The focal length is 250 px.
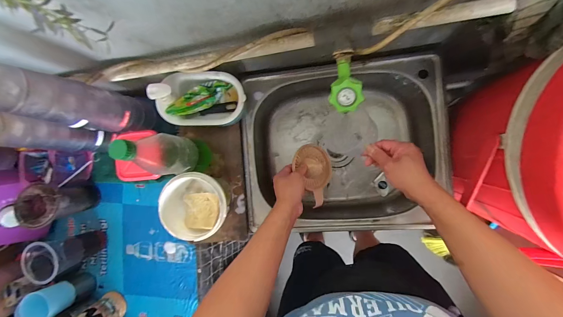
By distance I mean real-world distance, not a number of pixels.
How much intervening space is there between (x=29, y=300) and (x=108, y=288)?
0.171 meters

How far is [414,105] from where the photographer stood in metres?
0.663

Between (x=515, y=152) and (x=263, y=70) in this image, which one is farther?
(x=263, y=70)

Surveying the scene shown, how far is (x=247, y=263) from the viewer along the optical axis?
0.398 metres

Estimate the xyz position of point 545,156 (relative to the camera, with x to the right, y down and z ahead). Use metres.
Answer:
(0.331, -0.003, 0.309)

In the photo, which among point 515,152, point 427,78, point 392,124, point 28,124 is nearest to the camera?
point 515,152

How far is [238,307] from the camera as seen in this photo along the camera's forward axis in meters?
0.346

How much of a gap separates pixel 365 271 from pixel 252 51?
1.806ft

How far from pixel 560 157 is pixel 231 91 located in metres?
0.561

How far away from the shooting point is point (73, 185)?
59.9cm

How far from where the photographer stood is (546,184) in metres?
0.313

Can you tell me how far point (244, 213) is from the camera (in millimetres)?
610

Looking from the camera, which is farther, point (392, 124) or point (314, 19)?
point (392, 124)

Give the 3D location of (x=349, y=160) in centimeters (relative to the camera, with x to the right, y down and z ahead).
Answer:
(20.0, 0.5, 72.3)

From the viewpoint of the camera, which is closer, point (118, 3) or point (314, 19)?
point (118, 3)

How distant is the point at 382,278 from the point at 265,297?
0.319 m

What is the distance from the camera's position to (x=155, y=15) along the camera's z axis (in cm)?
38.1

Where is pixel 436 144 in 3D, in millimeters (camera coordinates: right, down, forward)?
(355, -33, 564)

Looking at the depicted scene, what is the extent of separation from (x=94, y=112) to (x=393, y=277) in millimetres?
713

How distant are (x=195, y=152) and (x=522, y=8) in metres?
0.557

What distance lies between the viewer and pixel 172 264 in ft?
2.122

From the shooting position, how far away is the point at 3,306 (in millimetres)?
611

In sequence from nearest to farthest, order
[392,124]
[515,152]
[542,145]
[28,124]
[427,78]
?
[542,145], [515,152], [28,124], [427,78], [392,124]
